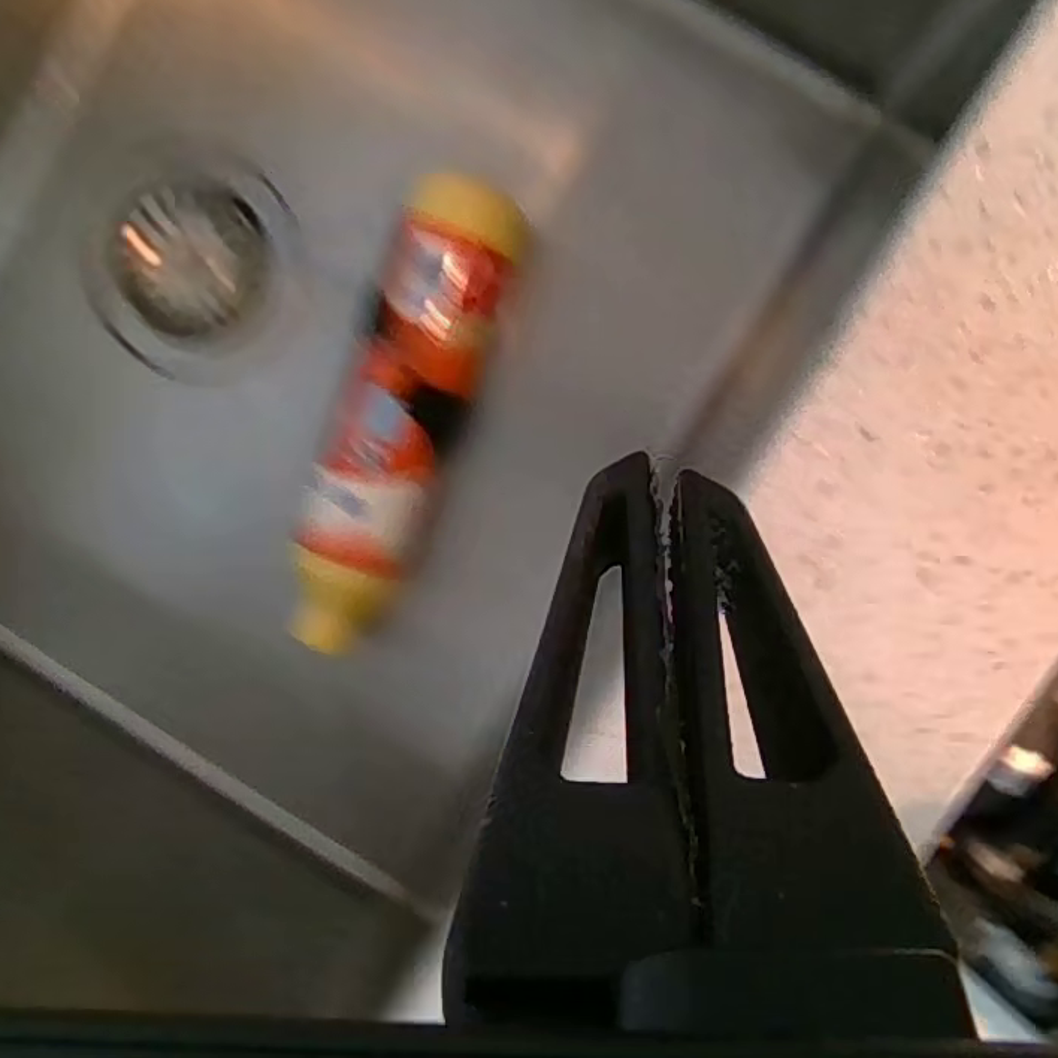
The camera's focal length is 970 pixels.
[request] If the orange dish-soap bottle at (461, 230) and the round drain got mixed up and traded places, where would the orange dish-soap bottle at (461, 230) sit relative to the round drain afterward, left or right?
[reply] Left.
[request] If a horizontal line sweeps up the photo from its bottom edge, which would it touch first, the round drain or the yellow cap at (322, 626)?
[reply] The yellow cap.
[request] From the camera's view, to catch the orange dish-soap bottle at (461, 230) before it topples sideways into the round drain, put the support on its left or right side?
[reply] Left.
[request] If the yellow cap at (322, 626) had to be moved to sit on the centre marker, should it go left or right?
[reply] Right.
